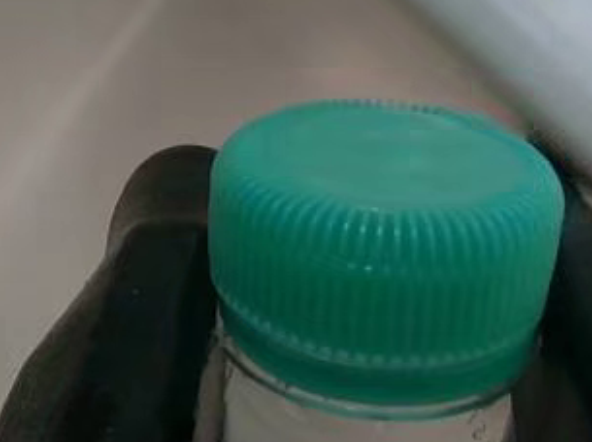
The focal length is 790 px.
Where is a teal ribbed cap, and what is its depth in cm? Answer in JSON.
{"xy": [383, 233], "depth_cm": 6.0}
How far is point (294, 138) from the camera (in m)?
0.07
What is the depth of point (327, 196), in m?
0.06
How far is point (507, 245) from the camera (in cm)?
6.3
